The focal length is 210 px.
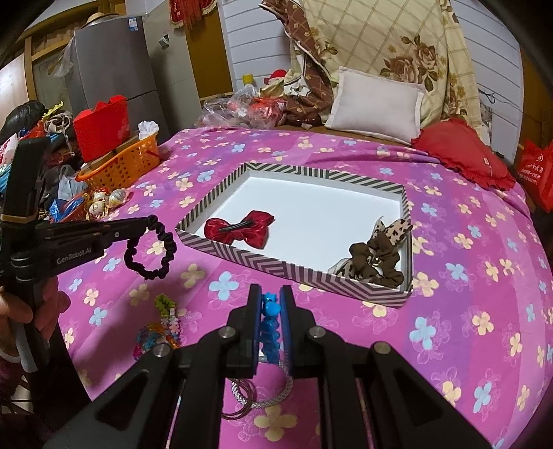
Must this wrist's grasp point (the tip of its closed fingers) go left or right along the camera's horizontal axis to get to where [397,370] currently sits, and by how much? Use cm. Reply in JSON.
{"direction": "right", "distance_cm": 4.0}

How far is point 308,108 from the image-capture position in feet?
2.561

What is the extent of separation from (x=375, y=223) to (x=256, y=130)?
2.153 ft

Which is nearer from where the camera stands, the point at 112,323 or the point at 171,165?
the point at 112,323

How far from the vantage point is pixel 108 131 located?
1.509 feet

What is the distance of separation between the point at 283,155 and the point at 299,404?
1.746 feet

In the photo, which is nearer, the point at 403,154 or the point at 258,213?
the point at 258,213

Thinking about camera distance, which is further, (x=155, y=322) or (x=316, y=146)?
(x=316, y=146)

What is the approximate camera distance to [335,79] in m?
0.763

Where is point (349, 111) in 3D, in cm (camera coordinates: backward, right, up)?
(-72.4, 34.8, 52.1)

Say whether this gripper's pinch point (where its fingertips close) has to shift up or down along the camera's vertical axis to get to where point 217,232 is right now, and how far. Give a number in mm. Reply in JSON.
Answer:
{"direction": "up", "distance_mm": 43}

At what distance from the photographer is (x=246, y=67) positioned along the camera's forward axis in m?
0.992

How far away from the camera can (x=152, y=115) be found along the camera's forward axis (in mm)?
1168

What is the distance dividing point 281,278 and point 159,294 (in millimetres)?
171

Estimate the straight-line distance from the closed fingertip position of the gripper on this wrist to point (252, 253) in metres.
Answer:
0.119

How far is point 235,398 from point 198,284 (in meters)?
0.155

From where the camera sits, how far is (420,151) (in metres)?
0.476

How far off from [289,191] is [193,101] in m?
1.492

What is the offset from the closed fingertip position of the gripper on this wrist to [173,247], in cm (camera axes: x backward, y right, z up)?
(-8.2, -10.1, 2.5)

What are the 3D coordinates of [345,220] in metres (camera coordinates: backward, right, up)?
(-0.317, 0.123, 0.025)

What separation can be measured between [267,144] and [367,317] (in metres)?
0.563

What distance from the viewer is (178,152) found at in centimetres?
69.7

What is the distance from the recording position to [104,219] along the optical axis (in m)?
0.448

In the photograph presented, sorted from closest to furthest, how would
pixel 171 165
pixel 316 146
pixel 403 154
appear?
pixel 403 154, pixel 316 146, pixel 171 165

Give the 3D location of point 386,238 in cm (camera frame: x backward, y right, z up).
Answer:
(-22.3, 14.2, -0.3)

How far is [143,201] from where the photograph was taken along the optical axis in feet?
1.541

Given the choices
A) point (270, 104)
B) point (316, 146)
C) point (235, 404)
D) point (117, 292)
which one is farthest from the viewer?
point (270, 104)
